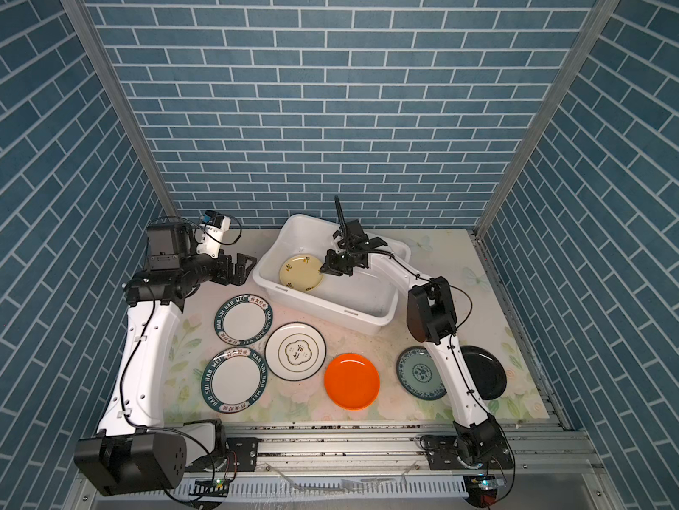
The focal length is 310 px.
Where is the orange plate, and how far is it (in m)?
(352, 382), 0.852 m
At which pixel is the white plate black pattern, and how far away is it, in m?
(295, 351), 0.916 m
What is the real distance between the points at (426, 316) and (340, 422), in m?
0.379
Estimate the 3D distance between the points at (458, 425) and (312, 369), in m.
0.378
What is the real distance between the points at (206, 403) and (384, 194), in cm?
87.4
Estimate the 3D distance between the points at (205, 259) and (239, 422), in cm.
45.5
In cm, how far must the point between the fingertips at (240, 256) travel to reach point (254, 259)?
5.4
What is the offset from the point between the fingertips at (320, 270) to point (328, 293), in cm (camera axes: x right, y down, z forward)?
2.9, 7.9, 0.3
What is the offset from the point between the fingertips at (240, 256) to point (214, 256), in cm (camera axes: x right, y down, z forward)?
-2.8, 0.0, -10.1
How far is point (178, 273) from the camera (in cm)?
50.8
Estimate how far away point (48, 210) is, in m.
0.647
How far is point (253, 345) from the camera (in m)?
0.927
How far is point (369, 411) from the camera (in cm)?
81.8
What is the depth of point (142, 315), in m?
0.458
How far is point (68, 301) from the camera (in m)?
0.697
